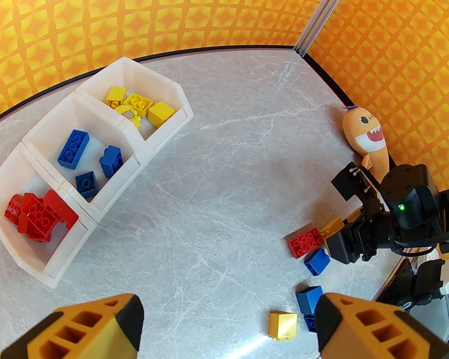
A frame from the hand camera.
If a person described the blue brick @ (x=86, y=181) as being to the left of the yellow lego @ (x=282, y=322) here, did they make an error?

no

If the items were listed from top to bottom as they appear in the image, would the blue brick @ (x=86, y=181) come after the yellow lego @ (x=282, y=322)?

no

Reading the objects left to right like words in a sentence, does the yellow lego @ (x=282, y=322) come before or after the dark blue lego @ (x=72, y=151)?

after

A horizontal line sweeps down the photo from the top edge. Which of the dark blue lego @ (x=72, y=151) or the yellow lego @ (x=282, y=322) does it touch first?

the dark blue lego

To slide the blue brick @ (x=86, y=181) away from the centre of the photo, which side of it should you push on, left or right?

right

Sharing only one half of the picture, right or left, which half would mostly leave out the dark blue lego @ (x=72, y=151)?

right

